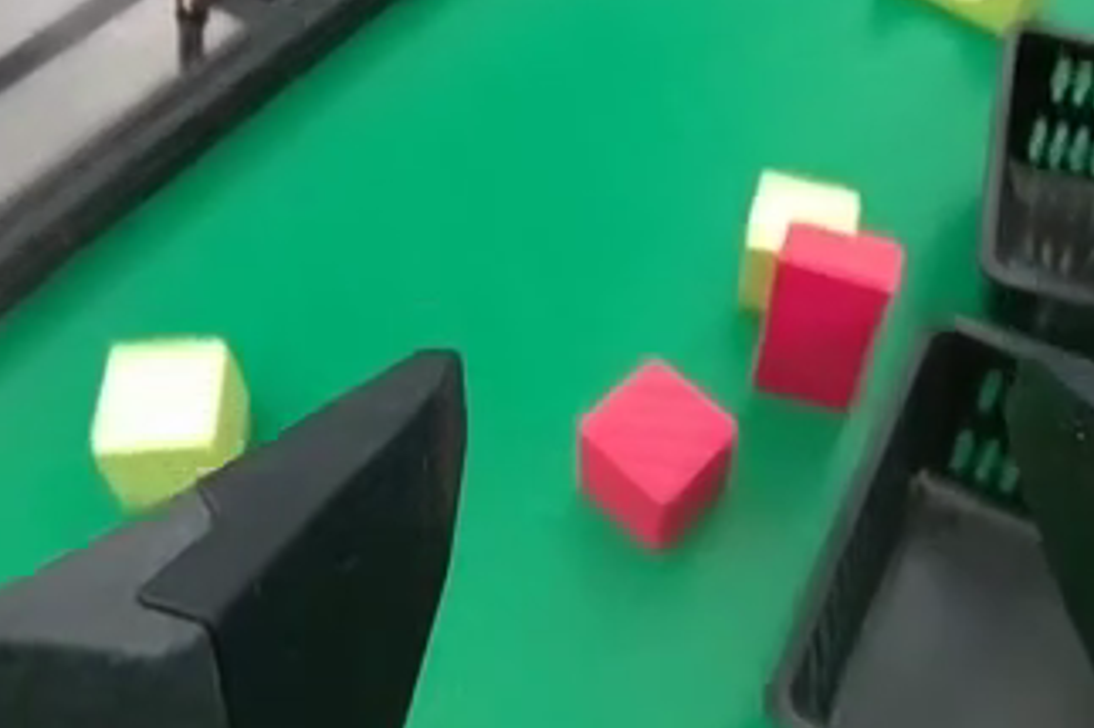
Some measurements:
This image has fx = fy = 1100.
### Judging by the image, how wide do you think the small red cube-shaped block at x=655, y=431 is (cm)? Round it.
Around 4 cm, I'd say.

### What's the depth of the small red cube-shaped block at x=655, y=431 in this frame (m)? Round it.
Around 0.27 m.

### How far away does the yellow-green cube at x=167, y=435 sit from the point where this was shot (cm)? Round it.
Looks like 27 cm.

